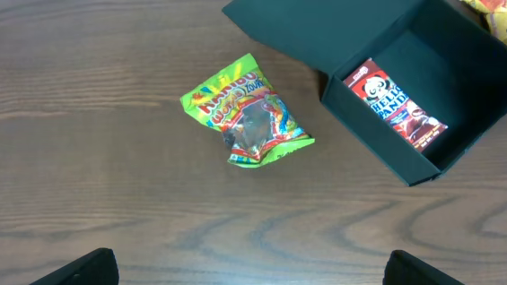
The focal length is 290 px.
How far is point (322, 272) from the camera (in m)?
0.398
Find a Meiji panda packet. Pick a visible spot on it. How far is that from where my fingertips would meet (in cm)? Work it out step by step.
Where the fingertips would meet: pixel (245, 264), depth ≈ 9.5 cm
Meiji panda packet: pixel (370, 83), depth ≈ 39.7 cm
Forward = object depth - fingertip depth = 39.7 - 9.5 = 30.2 cm
Right of the fingertips ≈ 16.8 cm
Down from the fingertips ≈ -14.0 cm
Distance = √(forward² + right² + down²) = √(30.2² + 16.8² + (-14.0)²) = 37.3 cm
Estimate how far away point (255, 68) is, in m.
0.459
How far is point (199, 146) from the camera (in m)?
0.450
